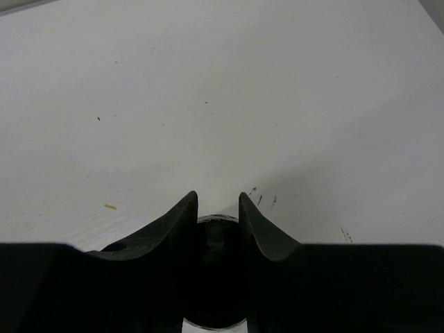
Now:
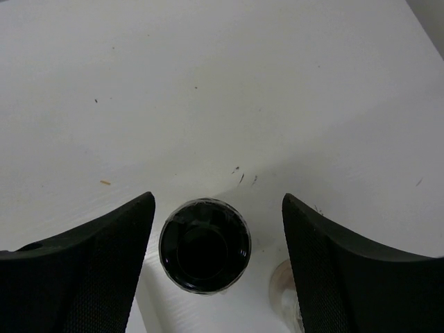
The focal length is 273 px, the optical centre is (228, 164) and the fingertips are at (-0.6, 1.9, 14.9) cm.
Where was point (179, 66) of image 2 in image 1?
[186, 79]
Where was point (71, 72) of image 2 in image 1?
[73, 88]
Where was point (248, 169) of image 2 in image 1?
[265, 189]
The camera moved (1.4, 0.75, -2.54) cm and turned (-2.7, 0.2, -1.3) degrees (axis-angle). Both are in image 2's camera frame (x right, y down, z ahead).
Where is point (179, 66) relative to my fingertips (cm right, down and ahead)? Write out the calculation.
Same point in image 1: (186, 79)
Lens distortion: small
Without the rotation = (186, 79) rotated by (2.7, -0.2, 1.3) degrees = (186, 64)
Shift in x = 186 - 179 = 7 px, too small to triangulate
Depth by eye ~ 31.1 cm
Right of the camera = (x - centre x) * depth / focal length = (179 - 228) * 31.1 / 273 = -5.6 cm
Down from the camera = (y - centre y) * depth / focal length = (66 - 164) * 31.1 / 273 = -11.2 cm
From the fingertips = (right, down, depth) - fingertips = (-5.6, -11.2, 31.1) - (-0.6, 1.9, 14.9) = (-5.0, -13.1, 16.2) cm
Would the fingertips close on that exact spot? no
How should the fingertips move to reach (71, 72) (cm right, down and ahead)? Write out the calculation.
Same point in image 1: (73, 88)
Lens distortion: small
Without the rotation = (73, 88) rotated by (2.7, -0.2, 1.3) degrees = (71, 70)
Shift in y = 70 - 72 = -2 px, too small to triangulate
Depth by eye ~ 30.1 cm
Right of the camera ~ -17.5 cm
Down from the camera ~ -10.3 cm
From the fingertips = (right, down, depth) - fingertips = (-17.5, -10.3, 30.1) - (-0.6, 1.9, 14.9) = (-16.9, -12.2, 15.2) cm
Would the fingertips close on that exact spot? no
